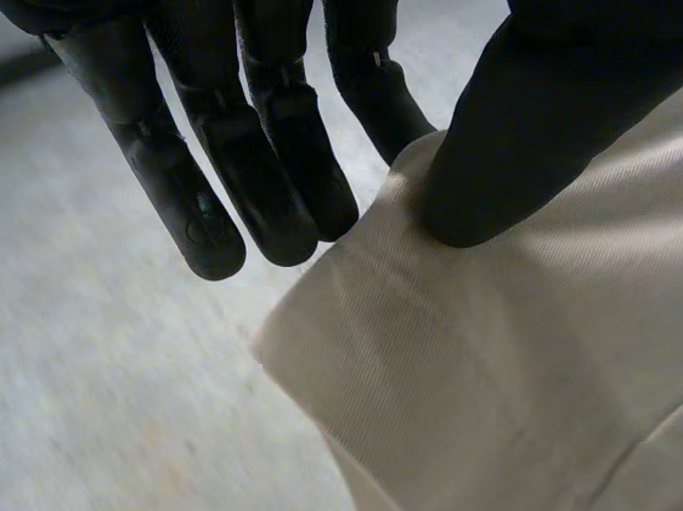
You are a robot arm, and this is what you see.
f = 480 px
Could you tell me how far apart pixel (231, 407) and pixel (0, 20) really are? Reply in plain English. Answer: It's about 1054 millimeters.
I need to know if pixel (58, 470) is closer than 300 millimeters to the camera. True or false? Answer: false
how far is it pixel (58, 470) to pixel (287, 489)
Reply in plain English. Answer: I'd say 298 millimeters.
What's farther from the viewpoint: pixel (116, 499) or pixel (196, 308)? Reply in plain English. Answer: pixel (196, 308)
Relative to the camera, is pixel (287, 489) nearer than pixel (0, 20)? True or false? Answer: true
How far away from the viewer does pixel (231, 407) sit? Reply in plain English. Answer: 616 millimeters, roughly.
